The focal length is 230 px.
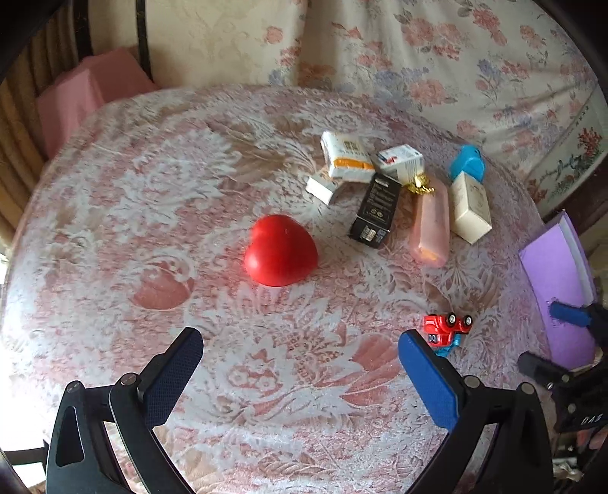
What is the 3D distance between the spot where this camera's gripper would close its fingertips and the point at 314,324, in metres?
0.088

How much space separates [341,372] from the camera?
19.5 centimetres

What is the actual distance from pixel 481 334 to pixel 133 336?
40.6 centimetres

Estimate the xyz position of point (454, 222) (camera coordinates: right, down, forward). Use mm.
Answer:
(216, -54, 274)

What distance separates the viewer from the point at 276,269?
194 millimetres

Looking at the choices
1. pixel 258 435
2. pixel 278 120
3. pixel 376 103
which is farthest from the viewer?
pixel 376 103

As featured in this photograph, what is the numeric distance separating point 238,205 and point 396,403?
27.3 centimetres

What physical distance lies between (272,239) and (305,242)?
0.031 m

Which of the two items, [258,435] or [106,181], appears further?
[106,181]

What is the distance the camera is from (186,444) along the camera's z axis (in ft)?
0.476

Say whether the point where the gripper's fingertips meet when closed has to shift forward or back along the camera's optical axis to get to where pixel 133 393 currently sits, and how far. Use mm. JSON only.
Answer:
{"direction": "back", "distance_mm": 75}

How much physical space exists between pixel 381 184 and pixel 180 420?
32.7 centimetres

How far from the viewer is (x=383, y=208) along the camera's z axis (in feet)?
0.776

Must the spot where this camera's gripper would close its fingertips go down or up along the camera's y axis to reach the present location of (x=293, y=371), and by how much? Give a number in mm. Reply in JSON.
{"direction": "down", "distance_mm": 63}

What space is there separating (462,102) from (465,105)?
0.76 inches

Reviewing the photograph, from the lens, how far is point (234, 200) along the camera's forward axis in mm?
261

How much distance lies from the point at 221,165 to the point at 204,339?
0.714 ft

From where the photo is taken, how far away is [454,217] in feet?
0.913

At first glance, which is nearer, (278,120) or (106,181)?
(106,181)

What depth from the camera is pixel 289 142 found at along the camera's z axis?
31.8cm

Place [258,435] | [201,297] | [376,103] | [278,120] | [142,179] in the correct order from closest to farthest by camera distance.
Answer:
[258,435] < [201,297] < [142,179] < [278,120] < [376,103]

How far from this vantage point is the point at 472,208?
0.815 ft

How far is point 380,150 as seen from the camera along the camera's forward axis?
342mm

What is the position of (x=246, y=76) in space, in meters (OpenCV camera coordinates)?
(-0.183, -0.625, 0.596)

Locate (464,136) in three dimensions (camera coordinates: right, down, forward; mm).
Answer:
(625, -475, 630)

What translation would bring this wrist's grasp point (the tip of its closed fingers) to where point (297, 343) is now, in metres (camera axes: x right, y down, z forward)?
(-0.002, 0.040, 0.074)

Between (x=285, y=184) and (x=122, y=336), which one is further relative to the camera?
(x=285, y=184)
